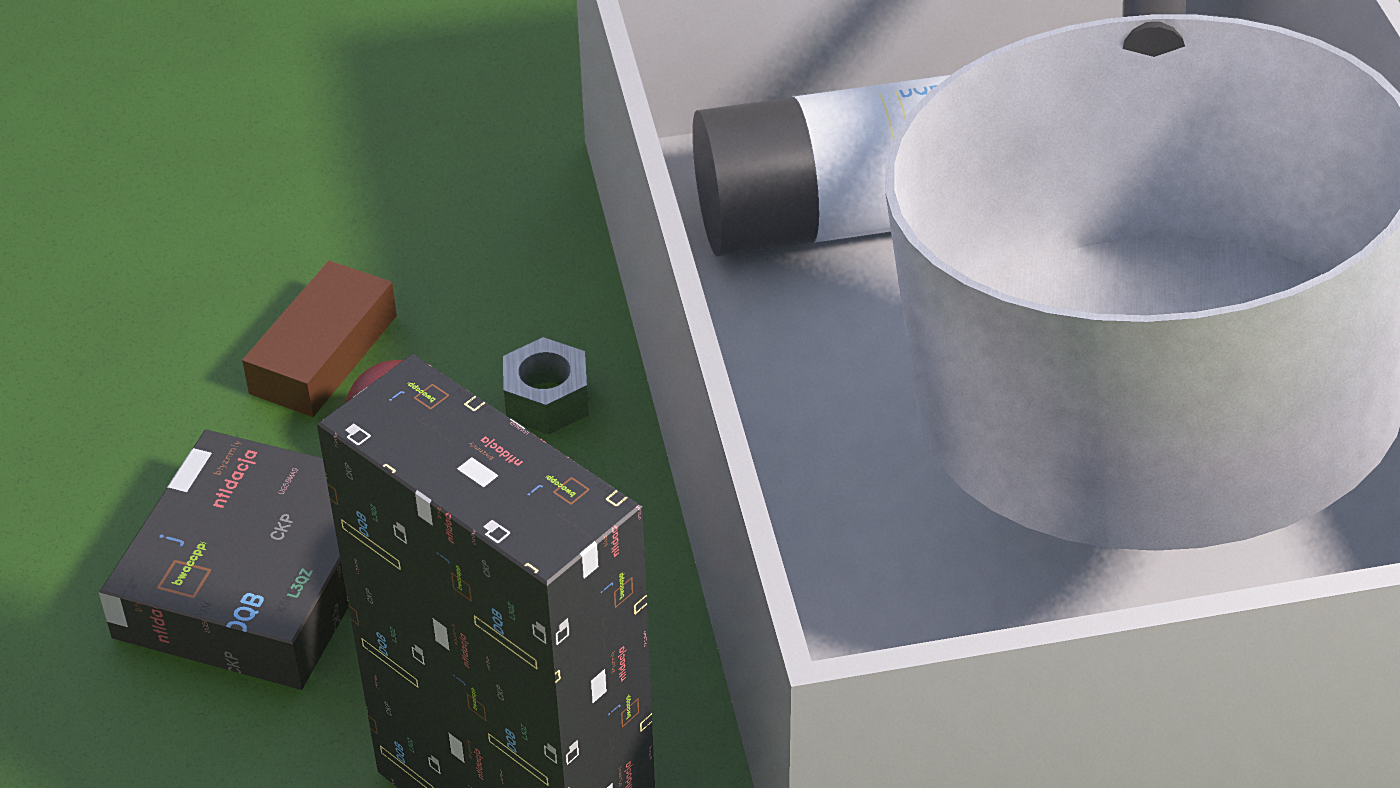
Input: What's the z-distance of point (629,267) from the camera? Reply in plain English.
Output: Seen from the camera, point (629,267) lies at a depth of 101.2 cm.
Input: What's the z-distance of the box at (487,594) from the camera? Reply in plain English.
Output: Seen from the camera, the box at (487,594) lies at a depth of 73.8 cm.
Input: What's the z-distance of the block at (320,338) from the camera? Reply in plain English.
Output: Seen from the camera, the block at (320,338) lies at a depth of 100.1 cm.
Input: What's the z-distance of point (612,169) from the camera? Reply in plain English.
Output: Seen from the camera, point (612,169) lies at a depth of 102.0 cm.
